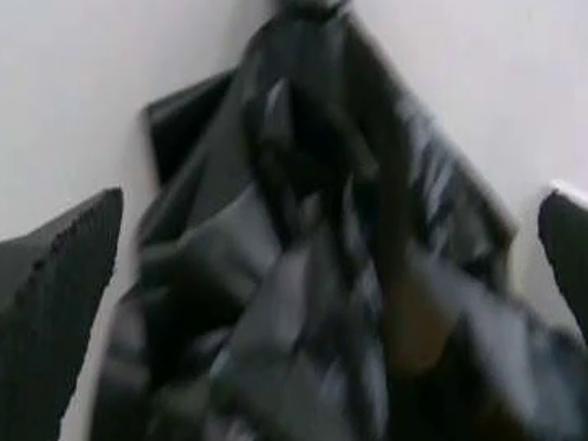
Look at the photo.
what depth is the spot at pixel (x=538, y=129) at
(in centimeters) 52.9 cm from the camera.
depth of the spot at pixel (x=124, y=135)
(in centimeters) 33.1 cm, roughly.
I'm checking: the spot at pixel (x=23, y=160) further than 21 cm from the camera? yep
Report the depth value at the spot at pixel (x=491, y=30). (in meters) Maybe 0.471 m.
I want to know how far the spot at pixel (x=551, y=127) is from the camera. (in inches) Roughly 21.2 in from the viewpoint.
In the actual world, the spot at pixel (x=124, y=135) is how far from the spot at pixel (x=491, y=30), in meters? approx 0.328 m
